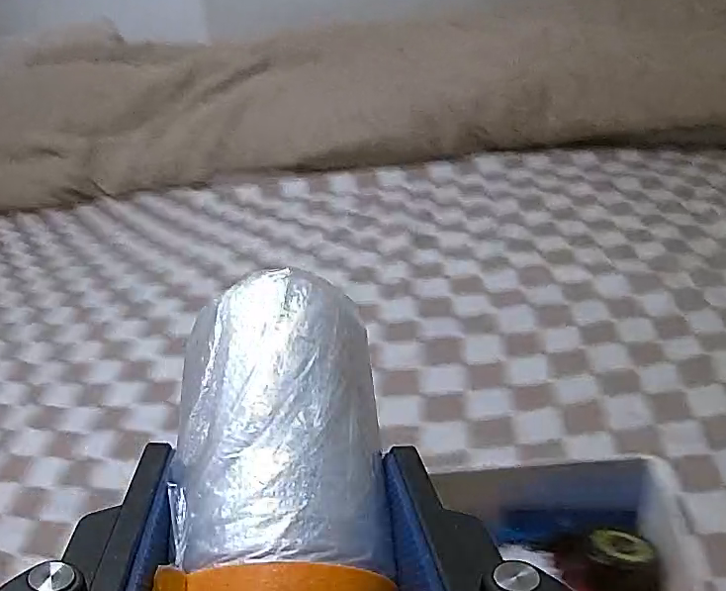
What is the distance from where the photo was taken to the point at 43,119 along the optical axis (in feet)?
3.33

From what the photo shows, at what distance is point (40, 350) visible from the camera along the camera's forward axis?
0.66m

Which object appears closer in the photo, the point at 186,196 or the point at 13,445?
the point at 13,445

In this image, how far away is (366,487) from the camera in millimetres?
101

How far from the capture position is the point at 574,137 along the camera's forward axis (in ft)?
3.04

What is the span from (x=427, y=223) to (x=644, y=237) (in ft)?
0.94

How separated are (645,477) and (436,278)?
0.41 metres

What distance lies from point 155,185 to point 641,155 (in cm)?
84.4

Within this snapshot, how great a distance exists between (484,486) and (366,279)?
1.360ft

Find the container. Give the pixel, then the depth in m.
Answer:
(664, 497), 0.271 m

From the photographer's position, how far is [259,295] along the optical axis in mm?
121

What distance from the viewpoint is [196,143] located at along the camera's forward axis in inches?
40.43

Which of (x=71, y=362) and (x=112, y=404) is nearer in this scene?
(x=112, y=404)

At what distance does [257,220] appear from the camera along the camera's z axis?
0.89 metres

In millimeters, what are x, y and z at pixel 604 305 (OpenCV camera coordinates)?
(251, 9, 600)

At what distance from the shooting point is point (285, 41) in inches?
42.93

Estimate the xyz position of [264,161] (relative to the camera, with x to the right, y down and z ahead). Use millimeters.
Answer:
(-165, -229, 1022)

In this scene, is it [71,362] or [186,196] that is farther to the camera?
[186,196]
